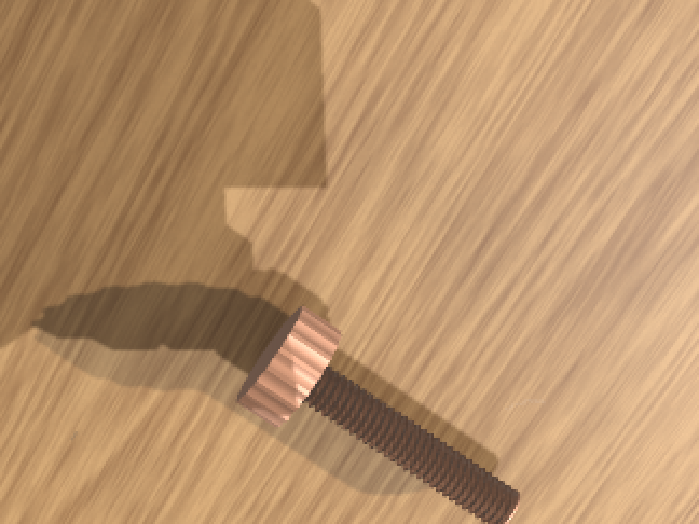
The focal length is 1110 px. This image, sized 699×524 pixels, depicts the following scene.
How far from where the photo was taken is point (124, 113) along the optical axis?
0.187 meters

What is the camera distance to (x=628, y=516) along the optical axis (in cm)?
20.3

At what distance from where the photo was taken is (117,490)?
0.210 metres

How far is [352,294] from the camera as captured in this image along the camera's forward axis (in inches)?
7.63

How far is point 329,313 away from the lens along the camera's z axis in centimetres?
19.5

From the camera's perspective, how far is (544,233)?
7.36 inches

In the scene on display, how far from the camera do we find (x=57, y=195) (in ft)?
0.632

